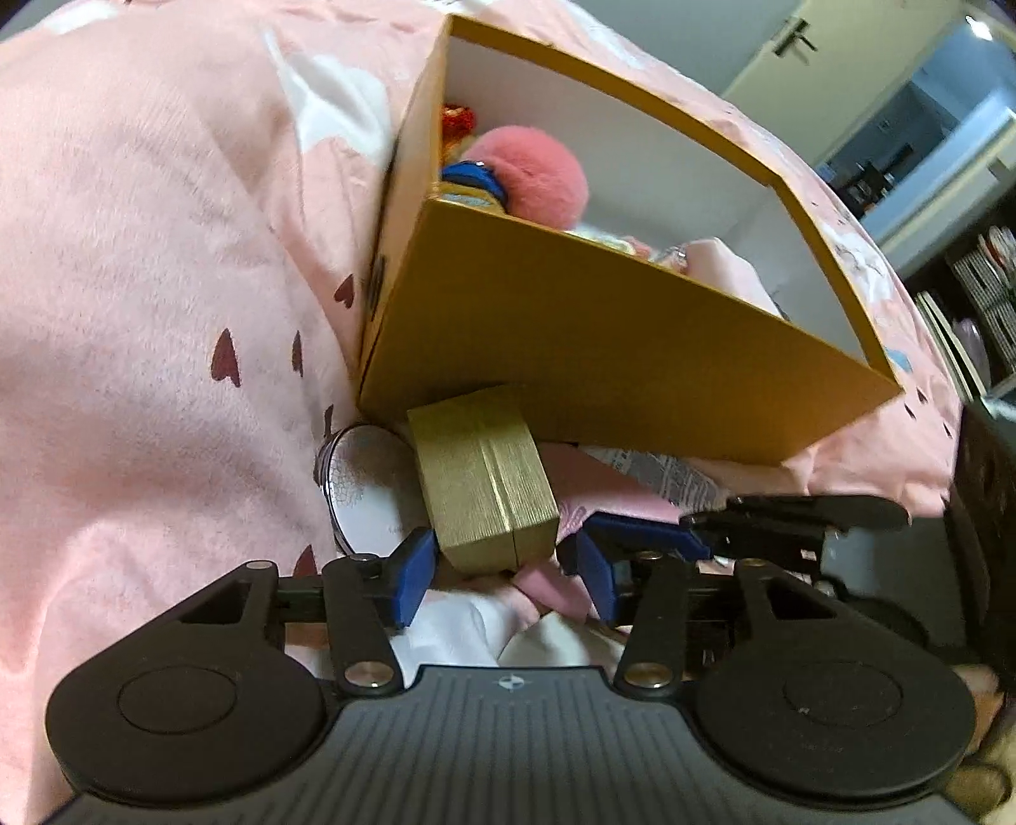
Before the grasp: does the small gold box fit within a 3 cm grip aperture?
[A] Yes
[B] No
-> [B]
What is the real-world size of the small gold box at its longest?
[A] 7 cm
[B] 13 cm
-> [A]
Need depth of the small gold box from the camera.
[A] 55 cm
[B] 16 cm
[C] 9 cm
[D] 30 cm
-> [B]
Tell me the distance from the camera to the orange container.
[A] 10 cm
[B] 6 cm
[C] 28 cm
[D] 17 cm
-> [D]
